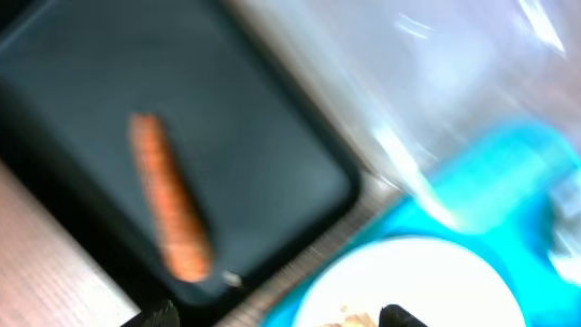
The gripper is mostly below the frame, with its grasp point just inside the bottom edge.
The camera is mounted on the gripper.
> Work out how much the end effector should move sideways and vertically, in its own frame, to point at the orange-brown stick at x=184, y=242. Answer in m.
0.072 to the left and 0.077 down
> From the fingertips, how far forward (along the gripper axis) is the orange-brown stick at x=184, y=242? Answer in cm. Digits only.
15.1
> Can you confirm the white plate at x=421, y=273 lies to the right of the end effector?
Yes
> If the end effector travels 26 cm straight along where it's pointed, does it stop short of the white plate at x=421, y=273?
No
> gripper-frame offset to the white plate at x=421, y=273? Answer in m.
0.115 to the right, 0.110 down and 0.155 forward
